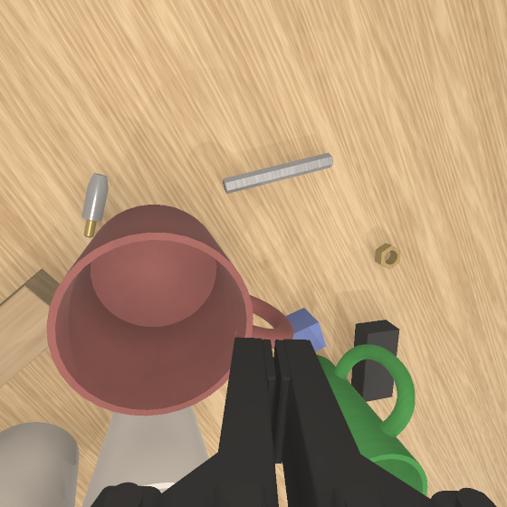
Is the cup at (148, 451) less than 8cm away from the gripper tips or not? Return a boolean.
false

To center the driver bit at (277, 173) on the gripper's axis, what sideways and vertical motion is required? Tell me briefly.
1.6cm to the right and 3.8cm up, then it's aligned.

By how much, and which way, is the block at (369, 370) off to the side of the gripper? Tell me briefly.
It's 8.9cm to the right.

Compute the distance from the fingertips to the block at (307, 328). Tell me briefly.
It measures 15.5cm.

